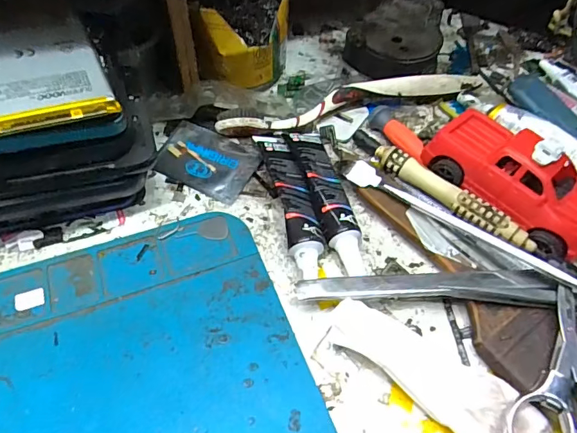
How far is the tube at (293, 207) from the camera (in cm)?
24.4
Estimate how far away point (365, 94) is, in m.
0.28
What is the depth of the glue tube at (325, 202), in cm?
24.5
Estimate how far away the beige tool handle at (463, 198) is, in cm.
24.1
